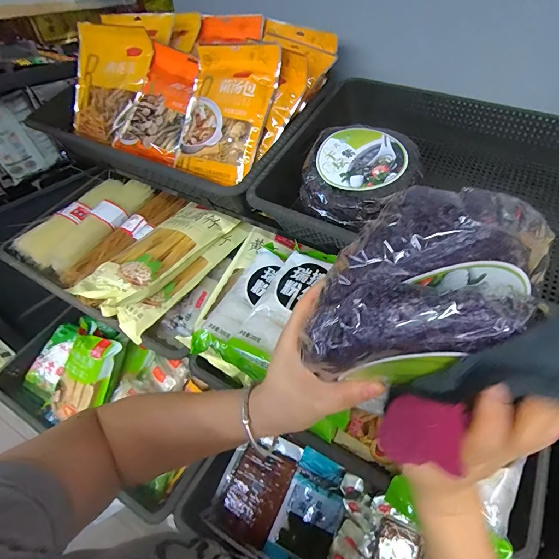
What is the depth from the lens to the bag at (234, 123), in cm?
63.0
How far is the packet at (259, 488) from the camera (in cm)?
72.8
